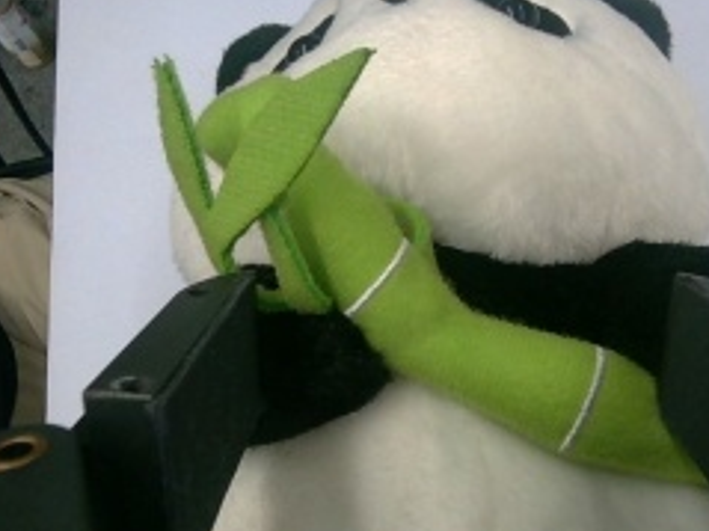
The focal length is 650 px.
**Question:** is the camera less than 0.04 meters away from the green felt bamboo at pixel 437,336
**Answer:** No.

**Question:** Does the spot at pixel 547,87 or the spot at pixel 265,315 sit farther from the camera? Reply in plain English.
**Answer:** The farther one is the spot at pixel 547,87.

**Question:** The spot at pixel 304,449 to the green felt bamboo at pixel 437,336, how far? Reply in plain English.
**Answer:** It's about 0.026 meters.

**Question:** Is the spot at pixel 304,449 less than 0.17 meters away from where the picture was taken?
**Answer:** Yes.

**Question:** Guess how far the spot at pixel 363,226 is from the lens. Reply in plain English.
**Answer:** Approximately 0.095 meters.

**Question:** I'd like to know which is nearer the camera: the spot at pixel 336,256 or the spot at pixel 111,434. Reply in plain English.
**Answer:** The closer one is the spot at pixel 111,434.

**Question:** From the spot at pixel 265,315, how far is the spot at pixel 363,226? Reply in plain English.
**Answer:** ~0.022 meters

**Question:** Find the distance between the spot at pixel 532,514 and the camera. Reply in plain English.
**Answer:** Maybe 0.109 meters.

